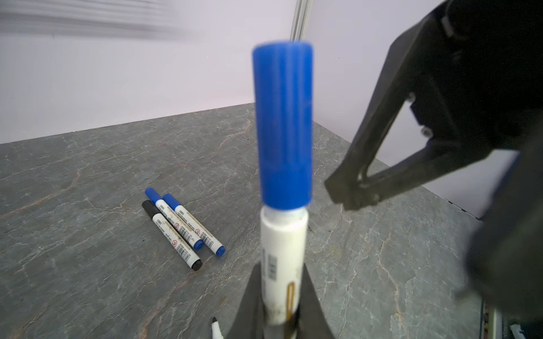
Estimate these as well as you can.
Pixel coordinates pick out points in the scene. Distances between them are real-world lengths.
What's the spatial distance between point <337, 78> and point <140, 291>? 70 centimetres
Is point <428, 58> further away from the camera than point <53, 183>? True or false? False
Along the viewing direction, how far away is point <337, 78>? 65 centimetres
